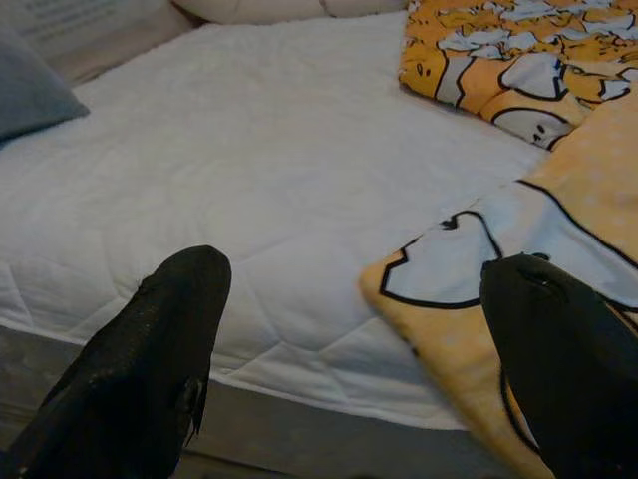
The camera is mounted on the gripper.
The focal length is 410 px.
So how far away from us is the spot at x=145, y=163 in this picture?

Approx. 57.0 centimeters.

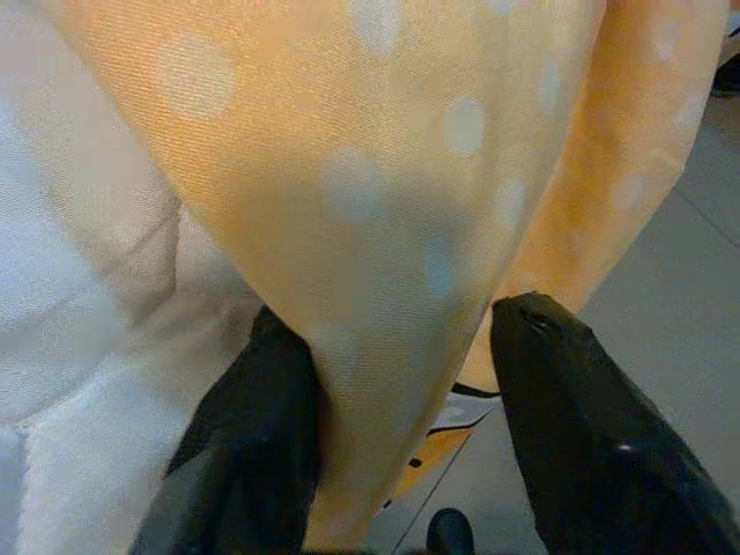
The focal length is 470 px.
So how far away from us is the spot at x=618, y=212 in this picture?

Approx. 16.8 centimeters.

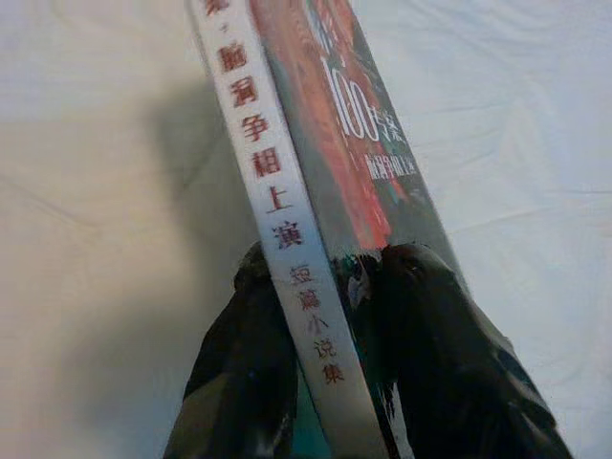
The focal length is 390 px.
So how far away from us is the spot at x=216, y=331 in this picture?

Approx. 6.9 centimeters.

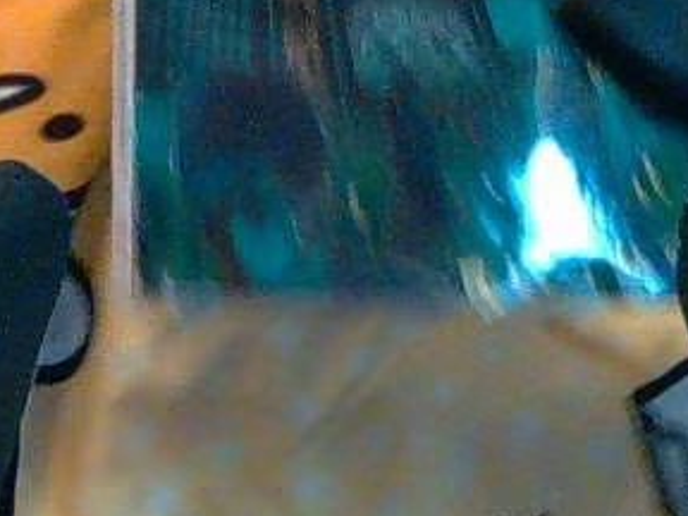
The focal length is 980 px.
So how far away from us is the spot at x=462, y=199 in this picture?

Approx. 19.6 centimeters.

